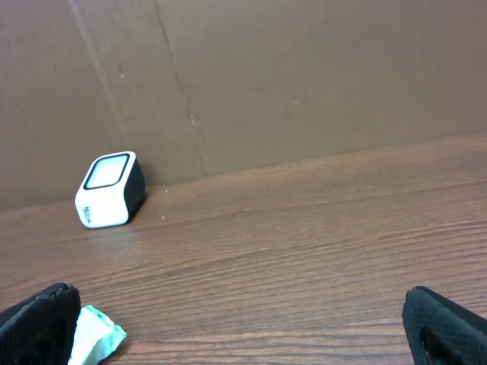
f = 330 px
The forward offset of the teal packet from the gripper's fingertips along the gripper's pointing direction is 14.4 cm.
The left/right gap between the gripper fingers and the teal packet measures 13.7 cm to the left.
